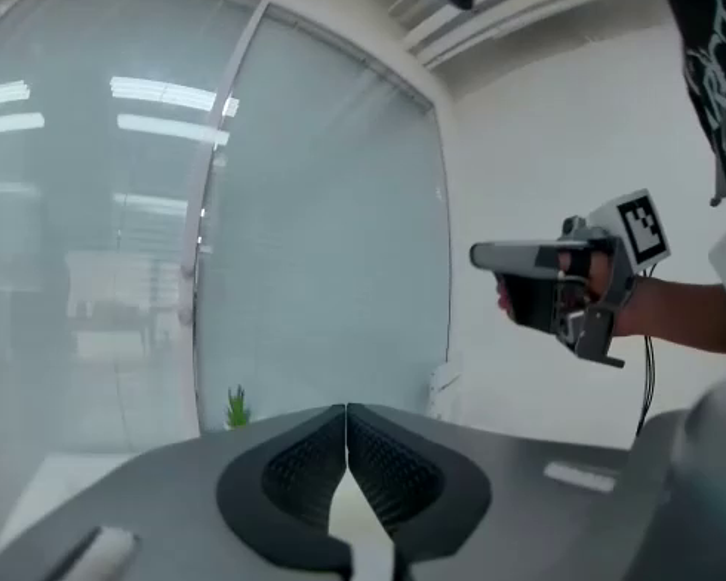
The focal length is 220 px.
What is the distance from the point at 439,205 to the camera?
1.128m

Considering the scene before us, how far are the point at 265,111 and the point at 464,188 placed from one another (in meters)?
1.132

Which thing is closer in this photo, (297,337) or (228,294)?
(228,294)

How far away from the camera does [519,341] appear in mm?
972

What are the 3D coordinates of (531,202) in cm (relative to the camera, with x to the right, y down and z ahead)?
(87.0, -46.2, 97.3)

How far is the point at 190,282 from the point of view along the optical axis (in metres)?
0.423

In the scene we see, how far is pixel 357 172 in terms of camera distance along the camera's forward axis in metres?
0.769

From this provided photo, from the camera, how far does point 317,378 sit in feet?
2.067

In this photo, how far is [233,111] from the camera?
0.478 m

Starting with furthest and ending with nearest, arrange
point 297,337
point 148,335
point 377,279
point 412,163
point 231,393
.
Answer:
point 412,163
point 377,279
point 297,337
point 231,393
point 148,335

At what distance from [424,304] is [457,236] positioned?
1.612ft

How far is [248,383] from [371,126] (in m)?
1.039

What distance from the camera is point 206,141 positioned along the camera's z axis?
43.8 centimetres

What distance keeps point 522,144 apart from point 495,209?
1.433 ft

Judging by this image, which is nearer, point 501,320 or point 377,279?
point 377,279

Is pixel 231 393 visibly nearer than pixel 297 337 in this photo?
Yes

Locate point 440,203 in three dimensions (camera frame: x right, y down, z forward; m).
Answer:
(0.420, -0.469, 1.140)

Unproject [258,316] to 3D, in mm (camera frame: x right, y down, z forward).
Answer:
(-264, 65, 530)

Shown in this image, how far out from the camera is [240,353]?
494mm

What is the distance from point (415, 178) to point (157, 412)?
1263 mm

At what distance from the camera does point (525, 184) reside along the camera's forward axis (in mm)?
994

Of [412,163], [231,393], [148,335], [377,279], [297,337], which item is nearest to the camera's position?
[148,335]

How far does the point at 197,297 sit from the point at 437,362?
3.446ft
